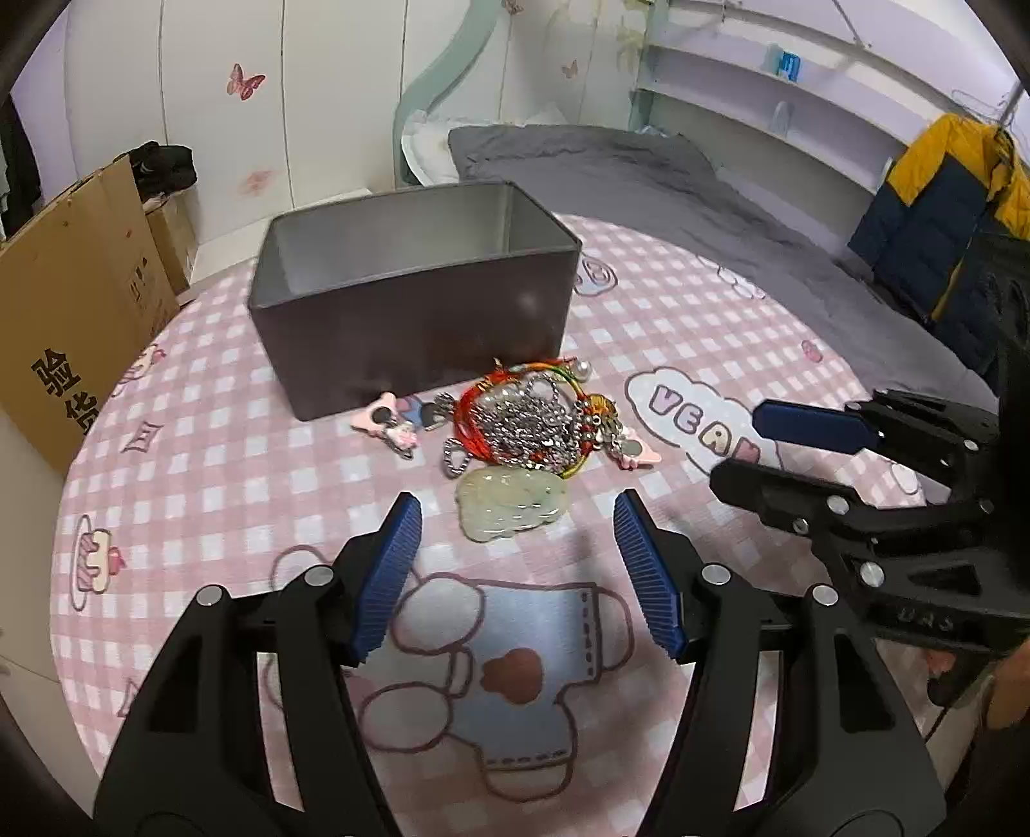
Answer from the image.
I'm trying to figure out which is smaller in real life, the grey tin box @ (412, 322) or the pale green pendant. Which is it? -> The pale green pendant
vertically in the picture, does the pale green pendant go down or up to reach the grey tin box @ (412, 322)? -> Up
